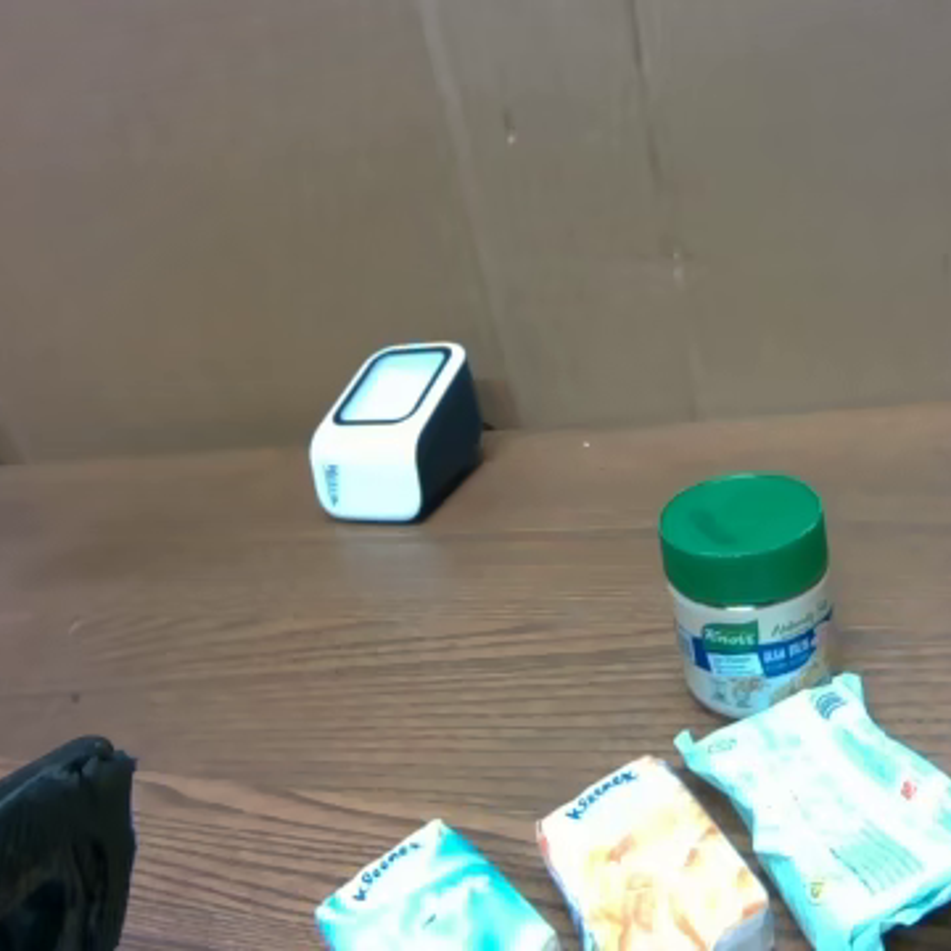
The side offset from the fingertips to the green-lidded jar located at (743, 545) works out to 5.9 cm to the right.
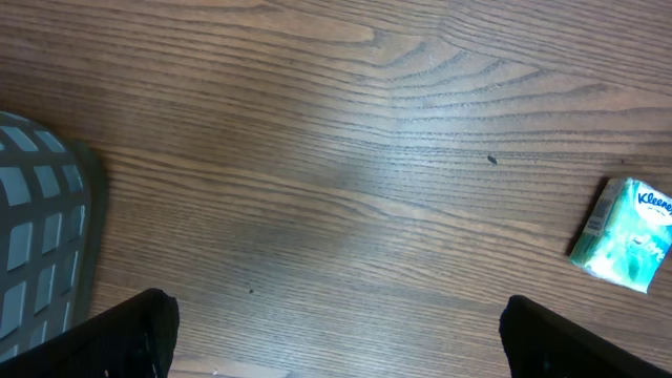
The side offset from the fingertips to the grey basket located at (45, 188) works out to 15.5 cm to the left.
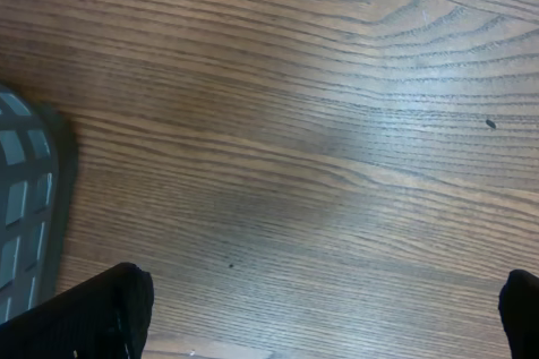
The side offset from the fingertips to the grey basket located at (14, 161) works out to 15.5 cm to the left.
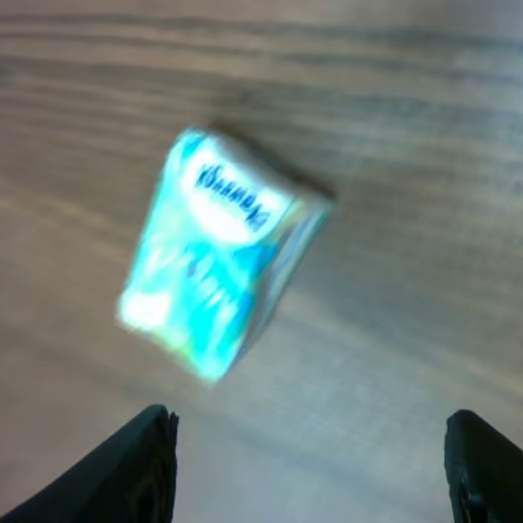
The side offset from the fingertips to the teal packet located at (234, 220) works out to 2.8 cm to the left.
